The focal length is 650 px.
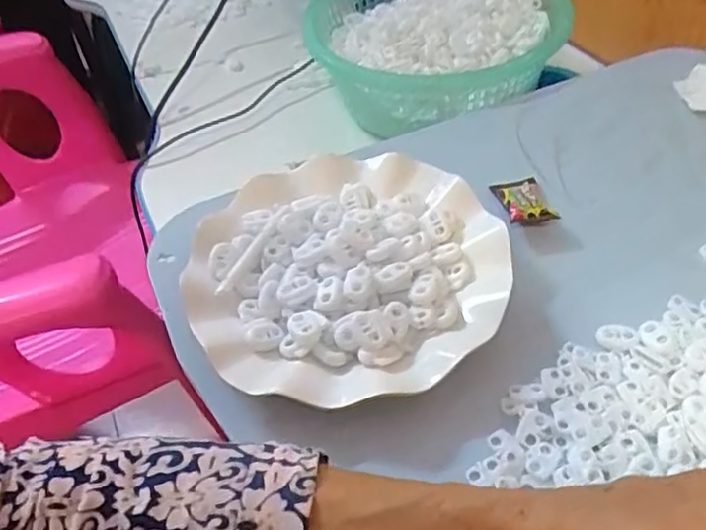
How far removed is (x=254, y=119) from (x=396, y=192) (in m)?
0.31

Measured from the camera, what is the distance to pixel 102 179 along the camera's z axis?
1.08m

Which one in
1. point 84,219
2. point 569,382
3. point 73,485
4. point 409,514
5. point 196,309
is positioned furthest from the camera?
point 84,219

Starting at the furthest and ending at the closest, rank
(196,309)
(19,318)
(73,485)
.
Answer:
(19,318), (196,309), (73,485)

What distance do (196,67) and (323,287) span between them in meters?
0.53

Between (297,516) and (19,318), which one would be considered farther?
(19,318)

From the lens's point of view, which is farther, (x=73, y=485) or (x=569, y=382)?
(x=569, y=382)

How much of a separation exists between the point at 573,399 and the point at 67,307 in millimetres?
426

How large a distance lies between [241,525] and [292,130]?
50.9 cm

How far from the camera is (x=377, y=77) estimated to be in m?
0.54

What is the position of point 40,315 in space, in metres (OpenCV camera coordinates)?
(-0.262, 0.043, 0.557)

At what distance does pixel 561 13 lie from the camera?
55.0 centimetres

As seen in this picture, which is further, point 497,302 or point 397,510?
point 497,302

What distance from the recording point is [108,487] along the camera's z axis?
25.9 centimetres

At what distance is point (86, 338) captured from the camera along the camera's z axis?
664mm

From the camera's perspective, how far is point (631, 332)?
342 mm

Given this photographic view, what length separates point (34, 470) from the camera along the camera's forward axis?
0.875 ft

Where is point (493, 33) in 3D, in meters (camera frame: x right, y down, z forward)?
(0.131, -0.216, 0.595)

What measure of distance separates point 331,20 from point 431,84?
21.2cm

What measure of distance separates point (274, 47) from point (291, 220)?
44.7cm

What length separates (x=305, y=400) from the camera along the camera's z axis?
0.32 meters

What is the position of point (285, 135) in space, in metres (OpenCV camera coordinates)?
(-0.071, -0.137, 0.688)

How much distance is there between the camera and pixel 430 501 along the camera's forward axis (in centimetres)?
23.3
